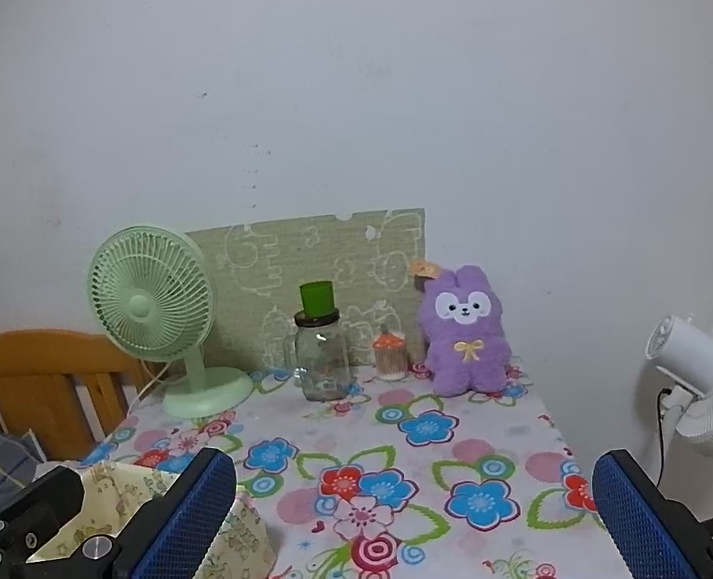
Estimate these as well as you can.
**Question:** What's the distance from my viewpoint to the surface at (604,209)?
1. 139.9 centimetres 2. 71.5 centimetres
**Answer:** 2.

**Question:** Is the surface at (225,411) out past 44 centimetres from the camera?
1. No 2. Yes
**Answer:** 2.

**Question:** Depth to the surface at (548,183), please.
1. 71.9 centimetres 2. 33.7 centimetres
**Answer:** 1.

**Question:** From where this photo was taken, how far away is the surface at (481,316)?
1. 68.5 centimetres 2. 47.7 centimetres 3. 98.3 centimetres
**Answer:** 1.

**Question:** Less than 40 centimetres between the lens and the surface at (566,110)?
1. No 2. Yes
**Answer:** 1.

